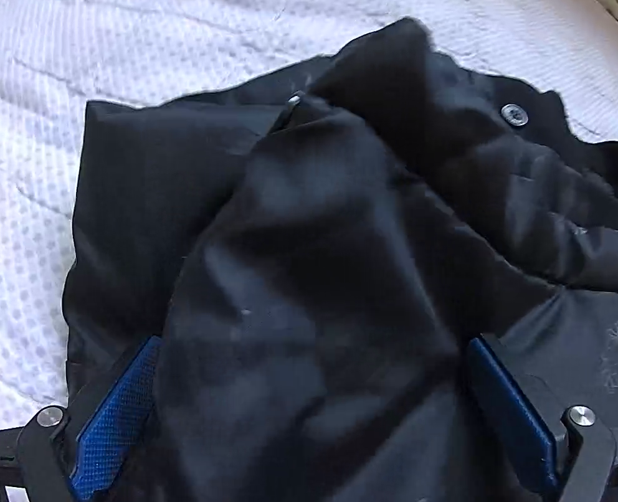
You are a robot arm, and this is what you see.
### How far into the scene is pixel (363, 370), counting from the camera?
About 10.2 cm.

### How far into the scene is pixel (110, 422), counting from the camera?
About 7.7 cm.

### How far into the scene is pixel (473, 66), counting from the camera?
About 23.5 cm.

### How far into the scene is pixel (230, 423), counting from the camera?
About 8.8 cm.

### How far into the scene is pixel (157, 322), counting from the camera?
About 11.1 cm.

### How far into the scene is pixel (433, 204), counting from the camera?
About 11.3 cm.

